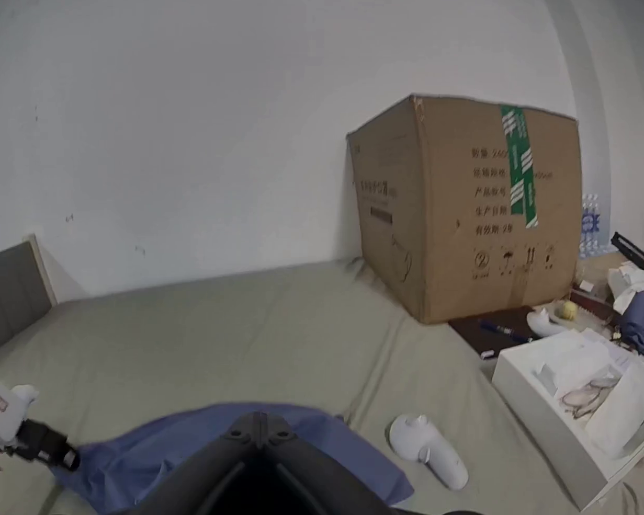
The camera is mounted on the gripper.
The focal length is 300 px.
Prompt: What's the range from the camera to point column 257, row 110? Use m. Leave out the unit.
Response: 1.044

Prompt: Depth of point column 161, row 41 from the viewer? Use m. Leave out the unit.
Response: 0.897

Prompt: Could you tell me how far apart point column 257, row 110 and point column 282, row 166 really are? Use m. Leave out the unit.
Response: 0.239

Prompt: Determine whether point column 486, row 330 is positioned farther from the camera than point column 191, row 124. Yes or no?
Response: no

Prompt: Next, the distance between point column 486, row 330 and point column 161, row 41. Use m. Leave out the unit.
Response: 1.465

